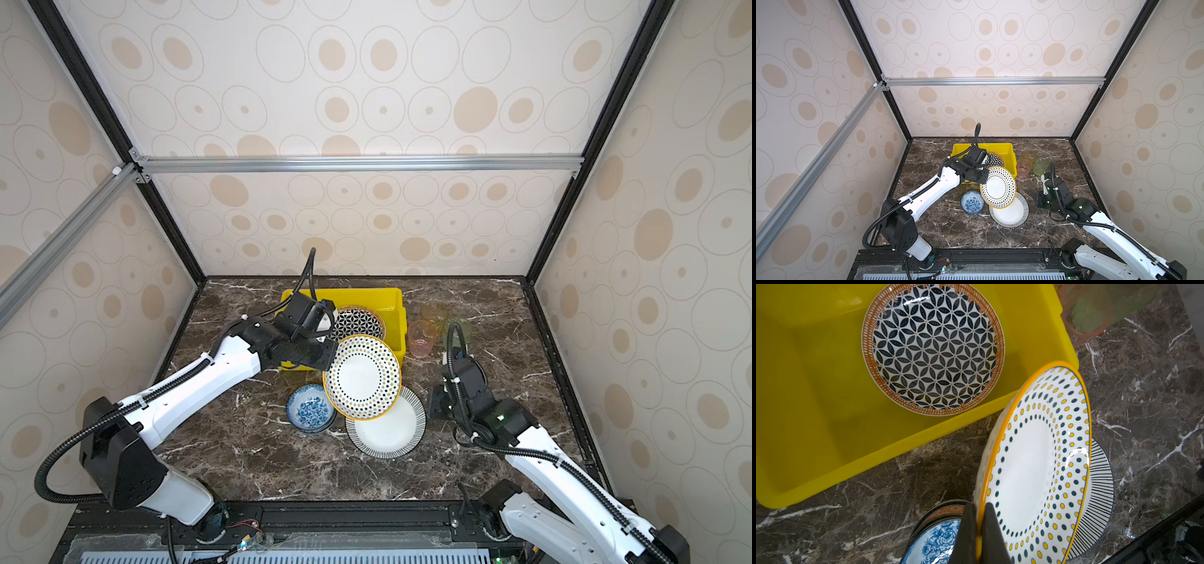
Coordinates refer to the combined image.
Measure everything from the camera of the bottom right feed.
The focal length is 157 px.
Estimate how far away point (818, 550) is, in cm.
22.8
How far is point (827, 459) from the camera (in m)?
0.214
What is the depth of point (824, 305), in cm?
22.4
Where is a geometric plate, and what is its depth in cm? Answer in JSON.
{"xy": [933, 349], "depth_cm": 25.5}
